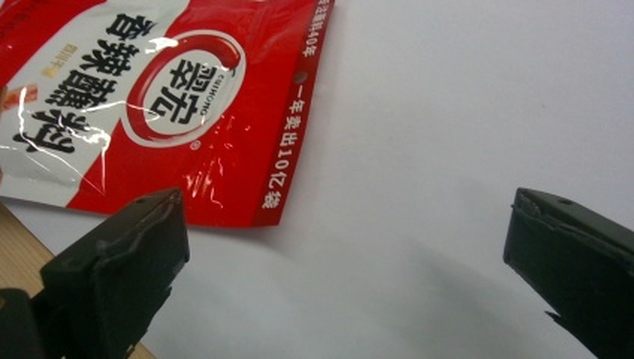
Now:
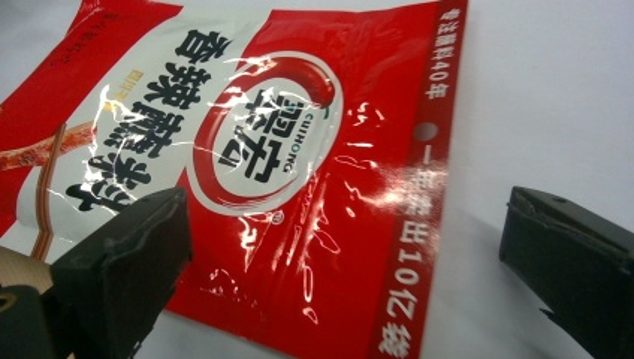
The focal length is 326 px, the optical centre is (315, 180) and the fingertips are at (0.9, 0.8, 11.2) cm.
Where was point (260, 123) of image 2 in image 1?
[181, 84]
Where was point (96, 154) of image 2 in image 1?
[38, 110]
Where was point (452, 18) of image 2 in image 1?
[325, 3]
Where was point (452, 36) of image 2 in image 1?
[323, 15]
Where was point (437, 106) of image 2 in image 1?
[308, 60]
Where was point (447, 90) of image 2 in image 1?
[316, 50]
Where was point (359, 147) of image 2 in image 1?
[255, 93]
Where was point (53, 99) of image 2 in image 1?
out of view
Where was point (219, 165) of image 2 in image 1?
[148, 115]
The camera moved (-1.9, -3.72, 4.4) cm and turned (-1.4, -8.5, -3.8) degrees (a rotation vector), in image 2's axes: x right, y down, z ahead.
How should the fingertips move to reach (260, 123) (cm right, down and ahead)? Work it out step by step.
Same point in image 1: (181, 84)
Lens distortion: small
With the camera's turn undone = (181, 84) rotated by (1.4, 8.5, 3.8) degrees = (240, 73)
Disparity in y = 73 − 123 = -50 px
Pixels from centre = 73 − 180 = -107 px
Depth = (focal length × move down − pixels from centre × move ahead) / disparity = (326 × (-3.72) − (-107) × 4.4) / (-50) = (-1212.72 − (-470.8)) / (-50) = -741.92 / (-50) = 14.8 cm
Right of the camera = (x − centre x) × depth / focal length = (260 − 315) × 14.8 / 326 = -2.5 cm
Down from the camera = (y − centre y) × depth / focal length = (123 − 180) × 14.8 / 326 = -2.6 cm
Offset = (right, down, depth) − fingertips = (-2.5, -2.6, 14.8) − (0.9, 0.8, 11.2) = (-3.4, -3.4, 3.6) cm
Between the fingers? no
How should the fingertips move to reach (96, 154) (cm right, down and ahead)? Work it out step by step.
Same point in image 1: (38, 110)
Lens distortion: small
With the camera's turn undone = (38, 110) rotated by (1.4, 8.5, 3.8) degrees = (116, 94)
Disparity in y = 94 − 154 = -60 px
Pixels from centre = 94 − 180 = -86 px
Depth = (focal length × move down − pixels from centre × move ahead) / disparity = (326 × (-3.72) − (-86) × 4.4) / (-60) = (-1212.72 − (-378.4)) / (-60) = -834.32 / (-60) = 13.9 cm
Right of the camera ≈ -9.5 cm
Down from the camera ≈ -1.1 cm
Offset = (right, down, depth) − fingertips = (-9.5, -1.1, 13.9) − (0.9, 0.8, 11.2) = (-10.4, -1.9, 2.7) cm
Between the fingers? no
